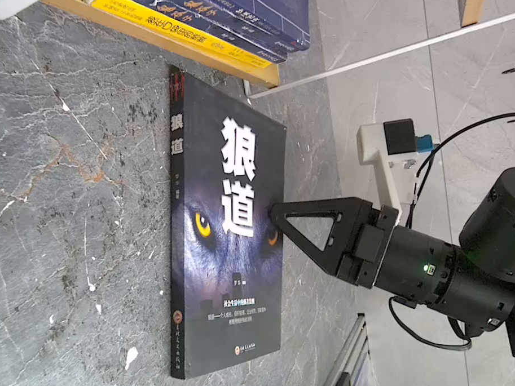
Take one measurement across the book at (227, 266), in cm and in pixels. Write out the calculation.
Physical span: about 20.8 cm
Endpoints: (227, 96), (228, 366)
Span in pixels = sqrt((228 - 227)^2 + (366 - 96)^2) = 270 px
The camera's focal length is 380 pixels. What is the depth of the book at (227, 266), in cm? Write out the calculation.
Depth = focal length * physical span / span in pixels = 380 * 20.8 / 270 = 29.3 cm
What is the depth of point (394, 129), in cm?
33.0
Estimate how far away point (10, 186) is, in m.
0.173
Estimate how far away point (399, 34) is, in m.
0.712
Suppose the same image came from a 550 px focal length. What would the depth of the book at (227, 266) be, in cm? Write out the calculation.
Depth = focal length * physical span / span in pixels = 550 * 20.8 / 270 = 42.4 cm
